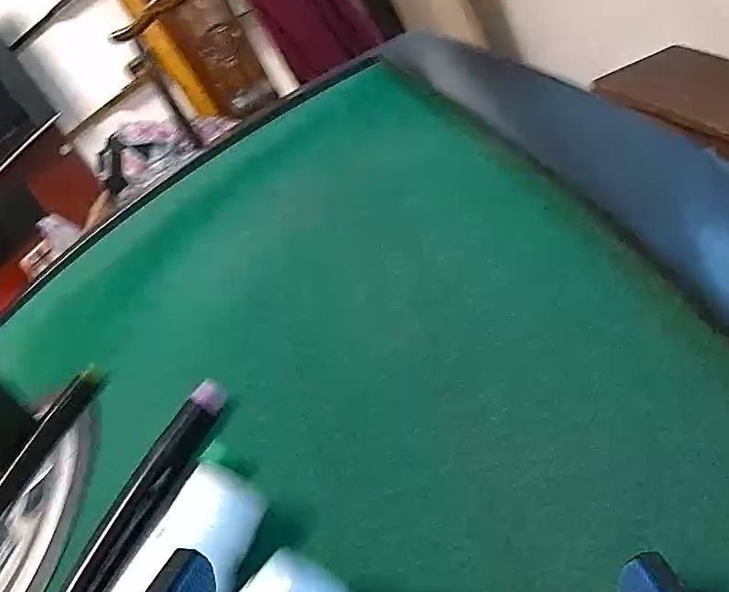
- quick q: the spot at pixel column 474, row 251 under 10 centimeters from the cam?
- No
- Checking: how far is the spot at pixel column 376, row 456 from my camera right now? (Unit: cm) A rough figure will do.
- 19 centimeters
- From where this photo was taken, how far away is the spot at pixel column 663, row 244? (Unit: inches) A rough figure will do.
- 7 inches
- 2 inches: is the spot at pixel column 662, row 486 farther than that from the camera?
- Yes
